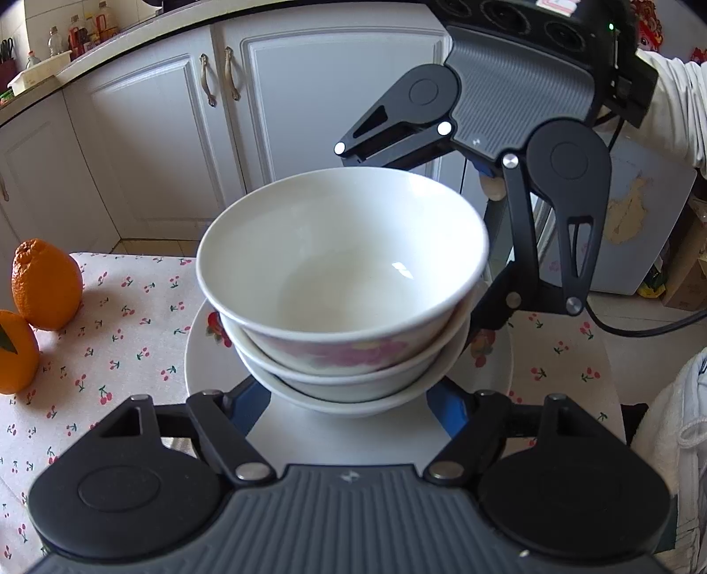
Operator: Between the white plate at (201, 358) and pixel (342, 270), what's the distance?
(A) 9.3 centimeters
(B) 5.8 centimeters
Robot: A
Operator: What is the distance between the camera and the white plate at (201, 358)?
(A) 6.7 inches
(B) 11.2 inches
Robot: A
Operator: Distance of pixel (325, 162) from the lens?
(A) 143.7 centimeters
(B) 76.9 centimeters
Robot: B
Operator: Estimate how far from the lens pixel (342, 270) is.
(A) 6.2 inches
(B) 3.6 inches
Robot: A
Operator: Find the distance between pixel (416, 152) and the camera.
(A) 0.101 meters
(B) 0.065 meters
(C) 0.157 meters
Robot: C
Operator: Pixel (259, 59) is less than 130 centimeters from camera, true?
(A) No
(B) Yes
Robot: B
